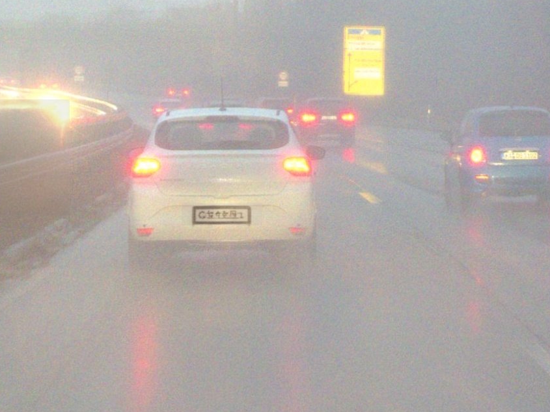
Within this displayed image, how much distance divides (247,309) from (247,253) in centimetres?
47

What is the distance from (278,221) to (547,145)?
1219 cm

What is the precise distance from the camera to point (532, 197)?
101 feet

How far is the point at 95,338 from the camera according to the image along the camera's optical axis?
1908cm

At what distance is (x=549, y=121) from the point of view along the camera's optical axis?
3074 centimetres

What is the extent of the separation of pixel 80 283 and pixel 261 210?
166 cm

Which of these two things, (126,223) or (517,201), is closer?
(126,223)

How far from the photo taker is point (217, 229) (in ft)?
62.4

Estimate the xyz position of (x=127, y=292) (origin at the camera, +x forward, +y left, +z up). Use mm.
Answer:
(19086, 1255, -731)

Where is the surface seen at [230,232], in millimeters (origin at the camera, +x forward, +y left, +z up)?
(19103, 378, -225)

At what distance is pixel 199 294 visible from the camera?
19079 mm

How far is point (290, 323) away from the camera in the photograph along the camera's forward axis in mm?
19081

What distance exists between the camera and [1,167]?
94.6ft

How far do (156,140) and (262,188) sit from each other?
997 mm

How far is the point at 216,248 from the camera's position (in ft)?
62.7

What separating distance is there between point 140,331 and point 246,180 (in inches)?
61.6

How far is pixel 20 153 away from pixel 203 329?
504 inches

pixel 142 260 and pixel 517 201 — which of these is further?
pixel 517 201

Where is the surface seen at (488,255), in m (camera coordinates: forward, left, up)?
(30.63, -2.94, -0.67)

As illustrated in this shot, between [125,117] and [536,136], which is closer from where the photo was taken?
[125,117]

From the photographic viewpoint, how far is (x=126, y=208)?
1898 cm
